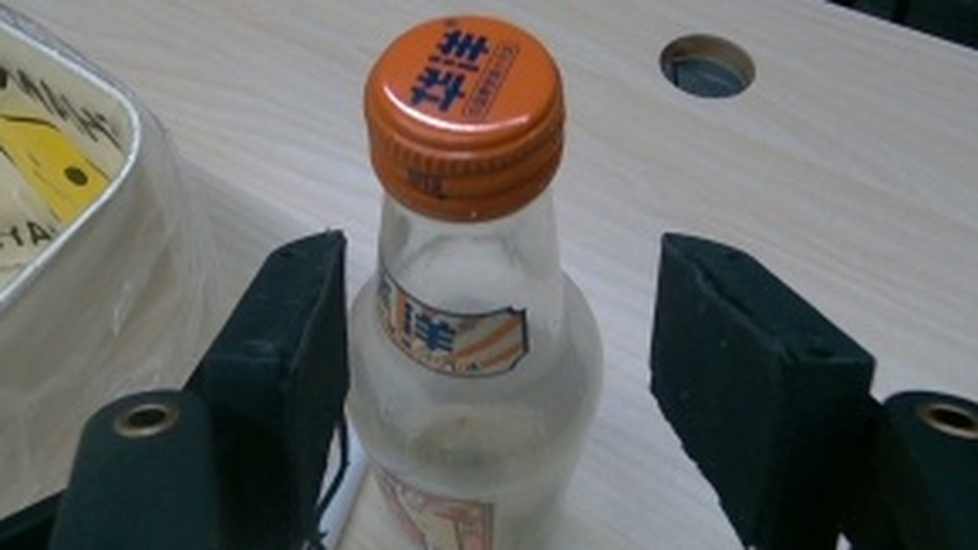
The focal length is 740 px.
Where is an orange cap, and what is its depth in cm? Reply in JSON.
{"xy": [467, 113], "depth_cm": 9.9}
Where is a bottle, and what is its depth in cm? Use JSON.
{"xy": [477, 345], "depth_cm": 12.2}
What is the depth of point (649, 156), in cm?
35.6
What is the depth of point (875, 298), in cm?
30.7
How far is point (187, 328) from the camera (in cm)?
21.2
